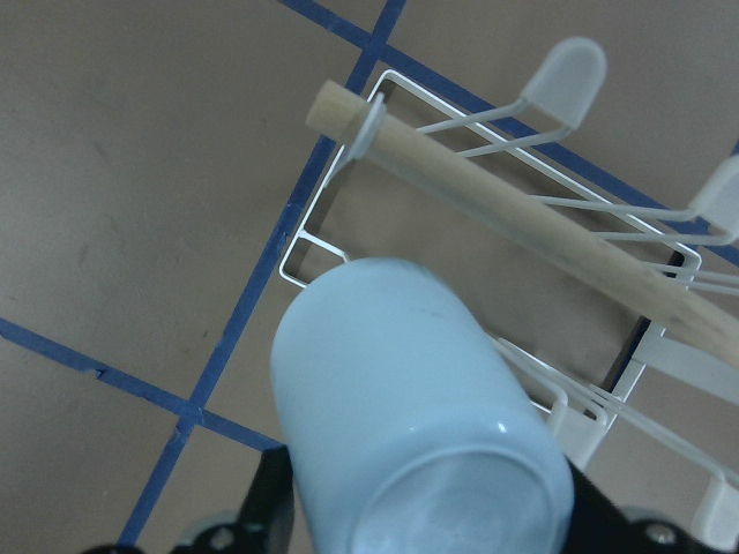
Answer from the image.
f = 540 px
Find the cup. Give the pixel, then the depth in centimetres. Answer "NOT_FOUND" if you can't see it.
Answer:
405,391, 12.1 cm
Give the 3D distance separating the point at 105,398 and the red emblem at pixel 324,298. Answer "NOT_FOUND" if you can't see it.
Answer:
NOT_FOUND
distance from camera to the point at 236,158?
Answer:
30.5 cm
